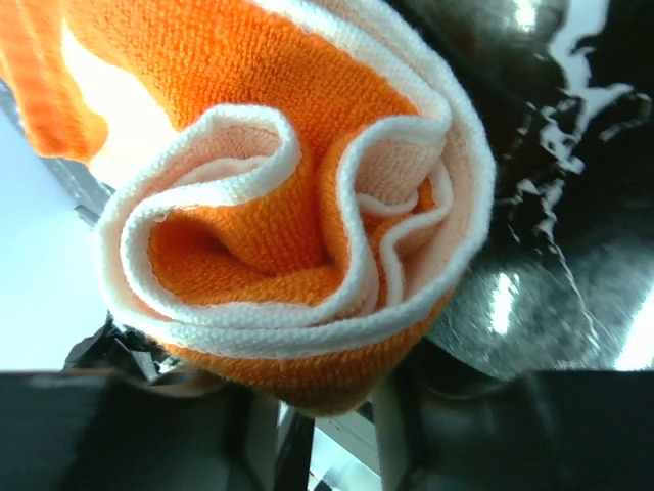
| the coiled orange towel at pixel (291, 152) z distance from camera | 6.9cm |
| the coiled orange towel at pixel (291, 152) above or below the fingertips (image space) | above |
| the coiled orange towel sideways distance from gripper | left 0.5cm |
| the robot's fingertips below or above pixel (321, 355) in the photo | above |
